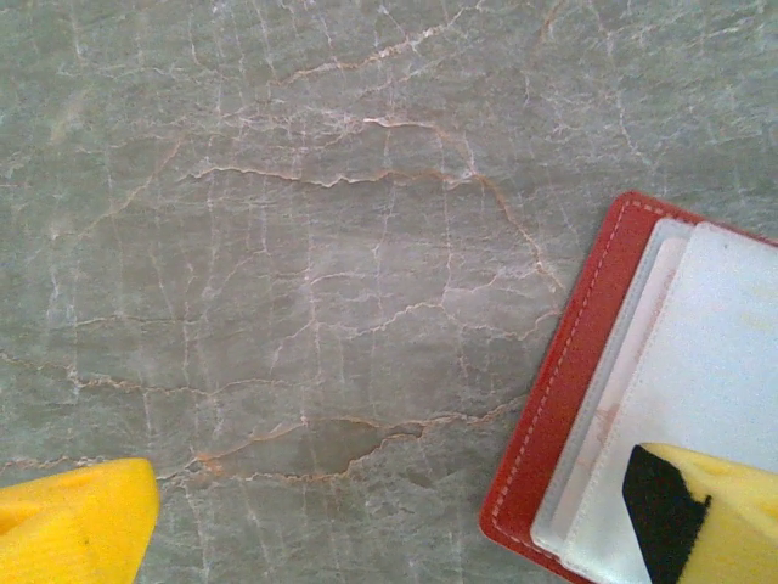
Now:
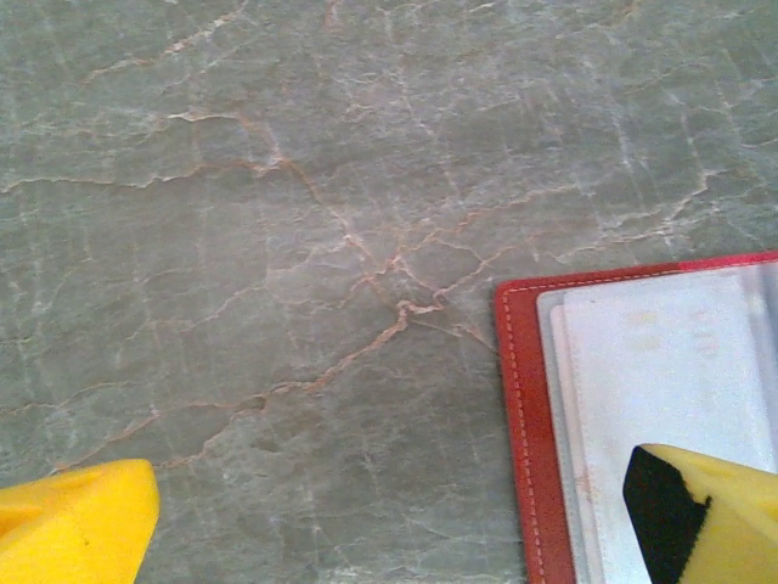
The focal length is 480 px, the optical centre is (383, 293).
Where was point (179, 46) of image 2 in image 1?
[384, 54]
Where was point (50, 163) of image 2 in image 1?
[243, 154]
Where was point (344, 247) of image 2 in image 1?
[533, 274]
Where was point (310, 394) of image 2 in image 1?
[474, 430]
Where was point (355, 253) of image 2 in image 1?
[545, 283]
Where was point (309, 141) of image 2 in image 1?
[508, 158]
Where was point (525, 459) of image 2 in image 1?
hidden
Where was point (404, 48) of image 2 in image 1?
[625, 70]
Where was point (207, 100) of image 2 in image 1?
[405, 107]
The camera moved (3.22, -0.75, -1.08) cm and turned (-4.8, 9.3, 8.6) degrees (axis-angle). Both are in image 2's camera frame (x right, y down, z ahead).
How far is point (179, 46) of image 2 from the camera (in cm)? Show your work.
In image 1: (384, 54)
Lens distortion: small
With the camera's turn undone = (384, 54) rotated by (4.8, -9.3, -8.6) degrees = (262, 5)
Parallax in x = 262 - 179 = 83 px
Pixels from centre = 262 - 383 = -121 px
Depth = (focal length · move right - pixels from centre · move ahead) / parallax = (480 · 3.22 - (-121) · (-1.08)) / 83 = (1545.6 - 130.68) / 83 = 1414.92 / 83 = 17.0 cm
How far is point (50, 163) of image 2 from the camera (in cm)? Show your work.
In image 1: (243, 154)
Lens distortion: small
With the camera's turn undone = (243, 154) rotated by (4.8, -9.3, -8.6) degrees = (123, 129)
Parallax in x = 123 - 50 = 73 px
Pixels from centre = 123 - 383 = -260 px
Depth = (focal length · move right - pixels from centre · move ahead) / parallax = (480 · 3.22 - (-260) · (-1.08)) / 73 = (1545.6 - 280.8) / 73 = 1264.8 / 73 = 17.3 cm
